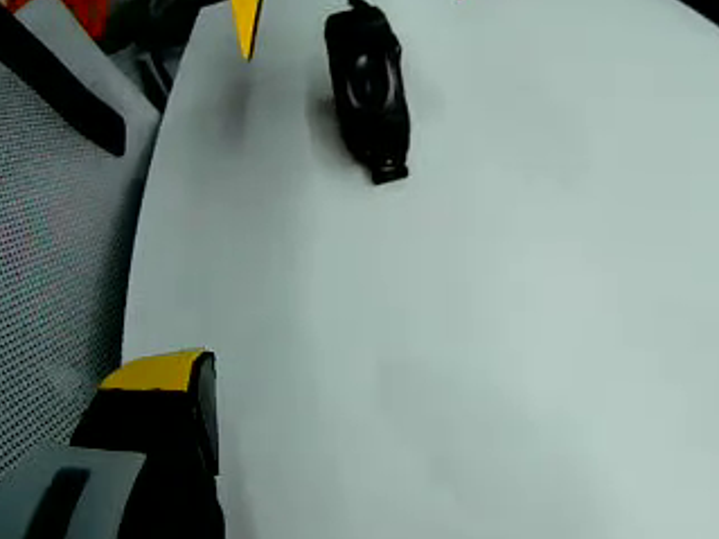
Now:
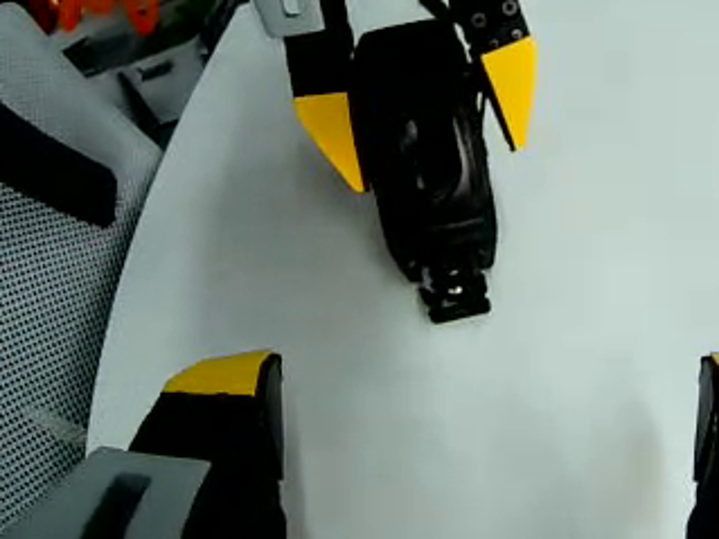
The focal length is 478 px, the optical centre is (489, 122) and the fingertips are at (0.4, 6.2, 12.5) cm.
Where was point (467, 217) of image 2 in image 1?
[395, 114]
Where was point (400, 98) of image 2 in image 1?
[354, 39]
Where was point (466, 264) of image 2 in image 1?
[397, 149]
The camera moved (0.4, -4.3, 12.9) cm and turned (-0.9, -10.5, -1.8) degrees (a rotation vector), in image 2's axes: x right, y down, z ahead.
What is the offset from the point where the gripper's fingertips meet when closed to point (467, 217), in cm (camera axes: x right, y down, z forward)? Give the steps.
Same point in image 1: (395, 114)
Lens distortion: small
With the camera's turn undone = (395, 114) rotated by (0.9, 10.5, 1.8) degrees = (484, 105)
Shift in y = 105 - 217 = -112 px
Pixels from centre = 105 - 122 = -17 px
Depth = (focal length * move down - pixels from centre * move ahead) / shift = (478 * (-4.3) - (-17) * 12.9) / (-112) = (-2055.4 - (-219.3)) / (-112) = -1836.1 / (-112) = 16.4 cm
Right of the camera = (x - centre x) * depth / focal length = (467 - 489) * 16.4 / 478 = -0.8 cm
Down from the camera = (y - centre y) * depth / focal length = (217 - 122) * 16.4 / 478 = 3.3 cm
Offset = (right, down, depth) - fingertips = (-0.8, 3.3, 16.4) - (0.4, 6.2, 12.5) = (-1.2, -2.9, 3.9) cm
Is that point where the fingertips would close? no
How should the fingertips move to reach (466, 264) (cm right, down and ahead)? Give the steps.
Same point in image 1: (397, 149)
Lens distortion: small
With the camera's turn undone = (397, 149) rotated by (0.9, 10.5, 1.8) degrees = (485, 140)
Shift in y = 140 - 264 = -124 px
Pixels from centre = 140 - 122 = 18 px
Depth = (focal length * move down - pixels from centre * move ahead) / shift = (478 * (-4.3) - 18 * 12.9) / (-124) = (-2055.4 - 232.2) / (-124) = -2287.6 / (-124) = 18.4 cm
Right of the camera ≈ -0.9 cm
Down from the camera ≈ 5.7 cm
Offset = (right, down, depth) - fingertips = (-0.9, 5.7, 18.4) - (0.4, 6.2, 12.5) = (-1.3, -0.5, 5.9) cm
Is that point where the fingertips would close? no
